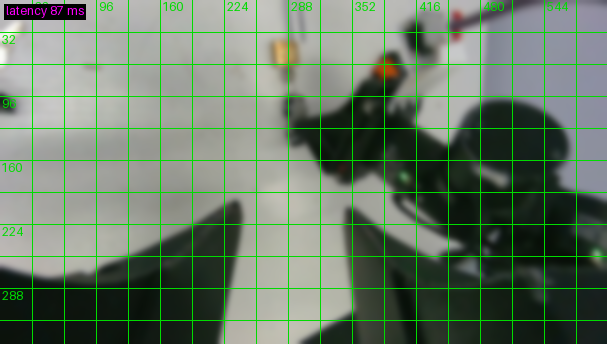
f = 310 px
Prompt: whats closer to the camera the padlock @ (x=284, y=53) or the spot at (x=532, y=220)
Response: spot at (x=532, y=220)

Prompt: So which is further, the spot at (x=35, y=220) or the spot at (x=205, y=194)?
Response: spot at (x=205, y=194)

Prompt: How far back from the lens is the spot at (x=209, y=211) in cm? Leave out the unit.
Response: 31.7

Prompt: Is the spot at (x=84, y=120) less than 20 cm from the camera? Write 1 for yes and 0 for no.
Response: 0

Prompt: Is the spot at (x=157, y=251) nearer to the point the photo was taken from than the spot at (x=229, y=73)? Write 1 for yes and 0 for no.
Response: 1

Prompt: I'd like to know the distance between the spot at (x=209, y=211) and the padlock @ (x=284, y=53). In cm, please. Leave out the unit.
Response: 18.2

